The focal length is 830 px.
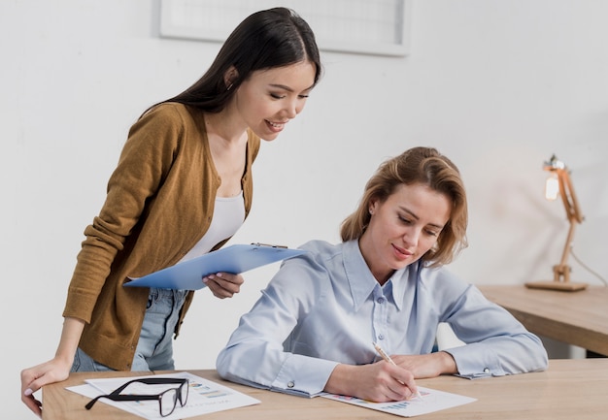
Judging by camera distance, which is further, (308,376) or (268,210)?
(268,210)

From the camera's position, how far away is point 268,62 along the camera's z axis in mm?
1590

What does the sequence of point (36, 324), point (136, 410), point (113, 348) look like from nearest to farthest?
point (136, 410), point (113, 348), point (36, 324)

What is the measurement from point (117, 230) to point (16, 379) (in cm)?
129

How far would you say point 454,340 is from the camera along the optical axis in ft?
10.2

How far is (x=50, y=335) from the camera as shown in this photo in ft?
8.50

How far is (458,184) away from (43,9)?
151 cm

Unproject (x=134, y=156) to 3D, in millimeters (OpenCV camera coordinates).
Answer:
(-316, -100, 1543)

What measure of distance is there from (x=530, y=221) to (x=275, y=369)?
6.76ft

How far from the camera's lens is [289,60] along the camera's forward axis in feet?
5.23

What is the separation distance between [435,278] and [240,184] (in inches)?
18.4

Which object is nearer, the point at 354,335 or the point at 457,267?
the point at 354,335

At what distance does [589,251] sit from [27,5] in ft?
7.51

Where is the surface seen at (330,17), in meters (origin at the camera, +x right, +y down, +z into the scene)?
(0.09, -0.67, 2.87)

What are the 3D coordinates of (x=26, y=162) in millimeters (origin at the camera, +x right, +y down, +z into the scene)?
(-856, -147, 2555)

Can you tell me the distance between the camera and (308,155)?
287 centimetres

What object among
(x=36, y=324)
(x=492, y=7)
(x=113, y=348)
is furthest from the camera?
(x=492, y=7)

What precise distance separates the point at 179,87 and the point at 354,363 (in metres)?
1.34

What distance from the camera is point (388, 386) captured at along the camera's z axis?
137 cm

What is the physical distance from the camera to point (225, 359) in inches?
57.7

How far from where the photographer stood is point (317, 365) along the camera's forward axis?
4.66ft

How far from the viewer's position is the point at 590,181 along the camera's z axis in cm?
331

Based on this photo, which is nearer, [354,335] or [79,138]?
[354,335]
